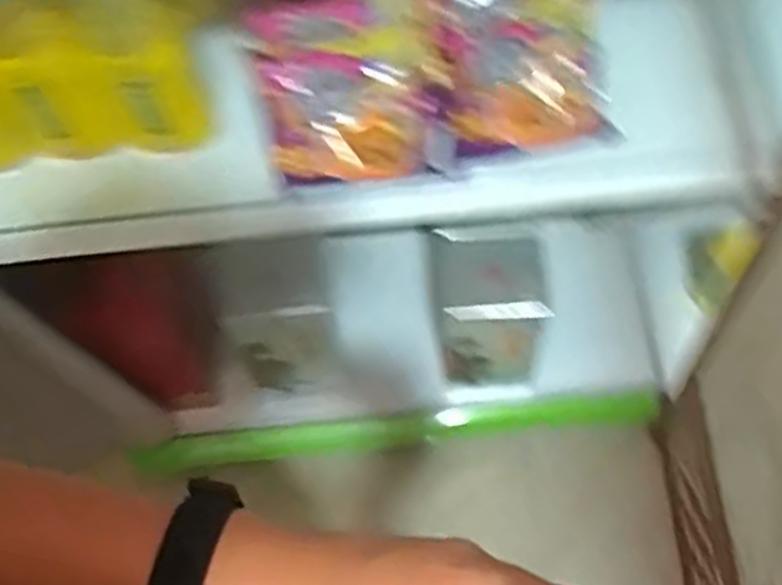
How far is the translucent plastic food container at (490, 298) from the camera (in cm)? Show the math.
Endpoints: (492, 228), (492, 387)
True span ~ 23.6 cm
Span in the image = 387 - 228 = 159 px
Focal length ~ 870 px
Depth = focal length * true span / span in the image = 870 * 23.6 / 159 = 129.1 cm
